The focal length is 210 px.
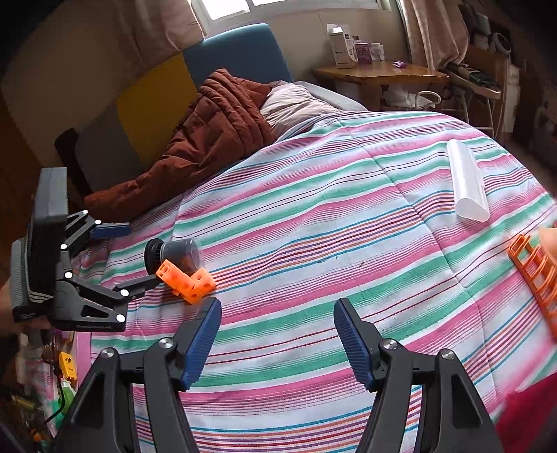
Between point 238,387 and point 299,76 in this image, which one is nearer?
point 238,387

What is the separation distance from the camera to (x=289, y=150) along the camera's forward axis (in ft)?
1.164

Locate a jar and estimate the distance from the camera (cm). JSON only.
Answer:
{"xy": [173, 253], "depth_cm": 23.3}

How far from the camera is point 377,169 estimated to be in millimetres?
272

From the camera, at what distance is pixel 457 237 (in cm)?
17.4

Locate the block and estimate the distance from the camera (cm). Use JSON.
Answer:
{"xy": [186, 279], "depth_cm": 21.0}

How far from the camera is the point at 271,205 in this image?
0.946 ft

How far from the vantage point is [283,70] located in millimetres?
665

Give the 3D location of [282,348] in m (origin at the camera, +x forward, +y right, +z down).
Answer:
(0.173, 0.004, 0.092)

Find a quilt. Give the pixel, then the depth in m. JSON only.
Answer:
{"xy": [208, 139], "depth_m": 0.388}

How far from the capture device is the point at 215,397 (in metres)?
0.155

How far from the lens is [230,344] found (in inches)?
7.40

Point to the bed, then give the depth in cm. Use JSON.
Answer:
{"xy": [313, 216], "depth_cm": 24.8}

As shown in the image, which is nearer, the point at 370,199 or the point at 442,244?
the point at 442,244

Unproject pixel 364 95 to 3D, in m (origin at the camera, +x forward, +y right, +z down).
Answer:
(0.613, 0.327, -0.556)

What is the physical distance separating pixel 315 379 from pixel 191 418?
0.128 metres

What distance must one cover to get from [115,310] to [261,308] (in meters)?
0.142

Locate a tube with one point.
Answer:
(467, 181)

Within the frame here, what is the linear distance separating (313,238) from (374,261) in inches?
2.82

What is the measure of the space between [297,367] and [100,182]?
47.01 inches

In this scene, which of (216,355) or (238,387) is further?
(216,355)

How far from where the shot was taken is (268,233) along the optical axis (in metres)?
0.260

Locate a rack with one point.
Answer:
(536,275)
